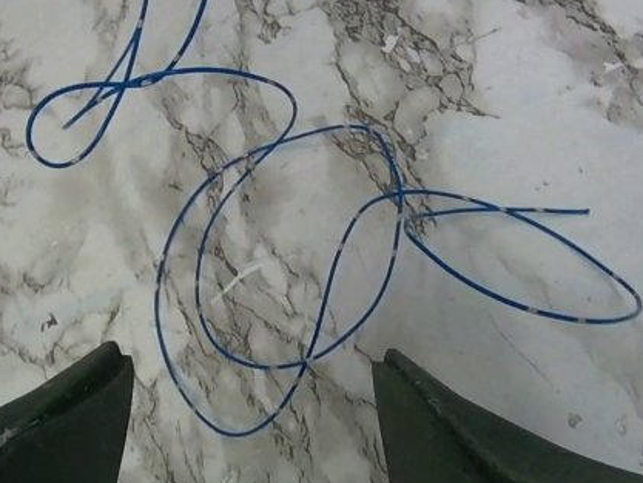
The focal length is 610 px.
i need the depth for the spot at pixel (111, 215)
279 mm
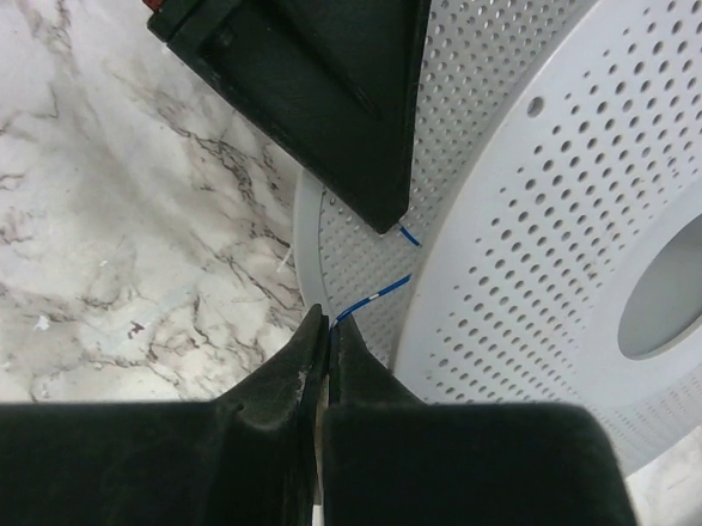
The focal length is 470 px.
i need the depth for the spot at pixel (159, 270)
255 mm
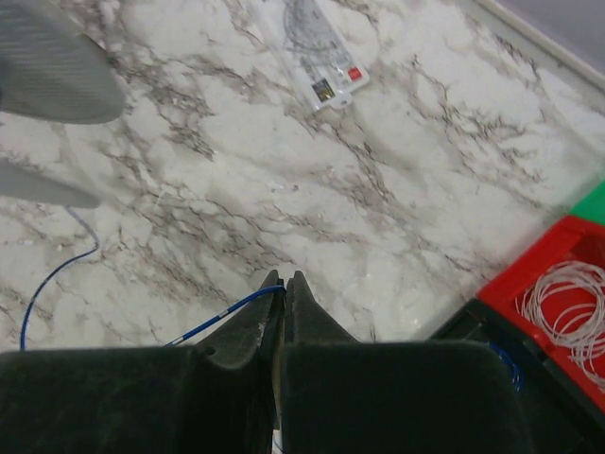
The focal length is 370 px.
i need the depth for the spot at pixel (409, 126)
415 mm
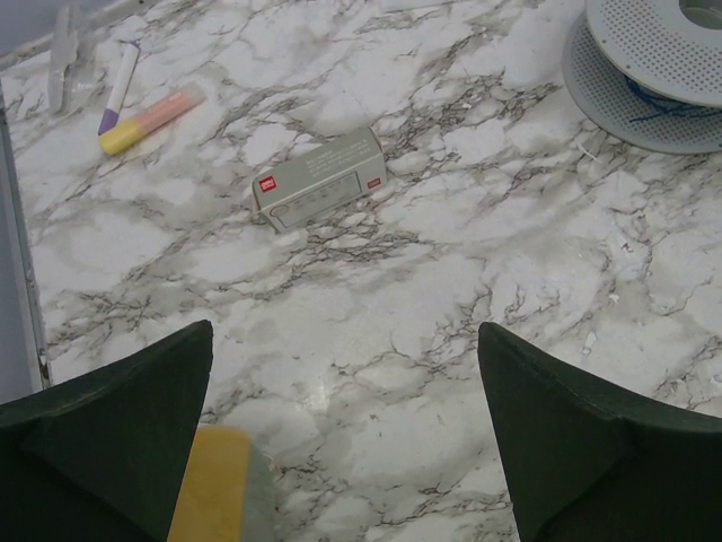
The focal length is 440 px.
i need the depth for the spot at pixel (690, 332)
347 mm
